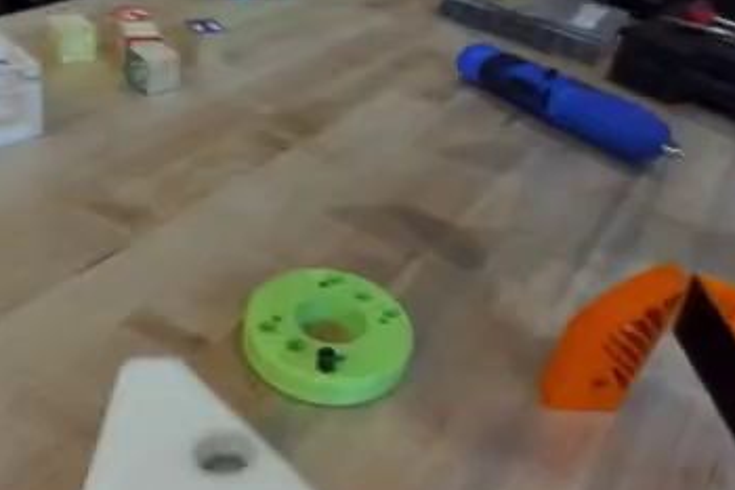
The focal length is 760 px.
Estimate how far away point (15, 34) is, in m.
0.650
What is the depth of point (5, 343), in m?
0.373
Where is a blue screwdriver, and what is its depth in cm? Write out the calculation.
Position in the image: (591, 112)
Opposite edges: (462, 50), (677, 155)
Span in the image = sqrt((677 - 462)^2 + (155 - 50)^2) = 239 px
Physical span: about 21.2 cm
Distance from the camera = focal length * physical span / span in the image = 760 * 21.2 / 239 = 67.4 cm
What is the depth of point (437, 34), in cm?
82.3
